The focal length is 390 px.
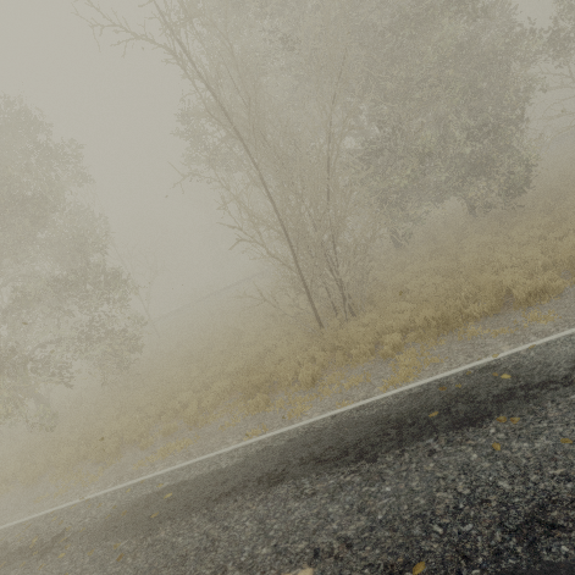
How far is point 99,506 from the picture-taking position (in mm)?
8086

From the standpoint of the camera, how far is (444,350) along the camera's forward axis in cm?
865

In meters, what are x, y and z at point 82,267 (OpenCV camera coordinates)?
(-8.02, -0.73, 15.12)

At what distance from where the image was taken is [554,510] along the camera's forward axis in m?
3.89

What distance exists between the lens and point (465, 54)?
15069 millimetres

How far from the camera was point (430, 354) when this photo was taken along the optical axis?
8.71m

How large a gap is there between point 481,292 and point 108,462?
10.7 m

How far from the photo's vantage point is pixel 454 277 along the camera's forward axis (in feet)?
41.3

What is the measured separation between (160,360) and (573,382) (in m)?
16.9

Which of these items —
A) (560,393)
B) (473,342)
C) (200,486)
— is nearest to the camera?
(560,393)

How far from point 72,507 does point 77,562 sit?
2592 millimetres

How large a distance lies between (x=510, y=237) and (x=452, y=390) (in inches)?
402

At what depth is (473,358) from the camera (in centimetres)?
783

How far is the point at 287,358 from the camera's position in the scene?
1208 cm

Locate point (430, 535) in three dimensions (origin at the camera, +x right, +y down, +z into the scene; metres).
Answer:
(1.56, 2.72, 4.18)

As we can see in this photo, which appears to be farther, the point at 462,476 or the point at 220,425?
the point at 220,425

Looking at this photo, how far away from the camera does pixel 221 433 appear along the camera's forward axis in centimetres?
942

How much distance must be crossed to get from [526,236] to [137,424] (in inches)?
541

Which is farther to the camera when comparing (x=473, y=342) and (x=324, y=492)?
(x=473, y=342)

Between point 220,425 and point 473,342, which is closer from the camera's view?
point 473,342

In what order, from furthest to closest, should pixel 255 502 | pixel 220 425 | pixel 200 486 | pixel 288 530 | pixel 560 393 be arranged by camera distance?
1. pixel 220 425
2. pixel 200 486
3. pixel 255 502
4. pixel 560 393
5. pixel 288 530

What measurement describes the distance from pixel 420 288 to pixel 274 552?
9869 mm

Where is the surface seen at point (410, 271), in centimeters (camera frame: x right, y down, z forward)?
(471, -57, 1516)
